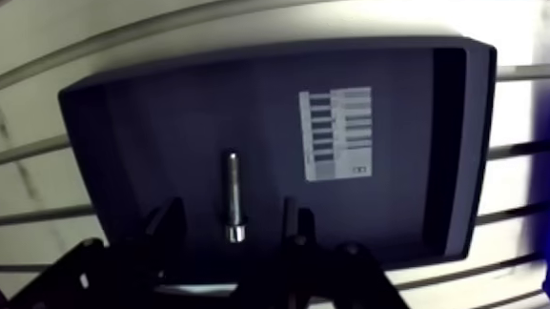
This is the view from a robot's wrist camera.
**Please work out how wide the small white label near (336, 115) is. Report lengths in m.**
about 0.036 m

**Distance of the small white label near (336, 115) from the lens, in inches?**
about 7.2 in

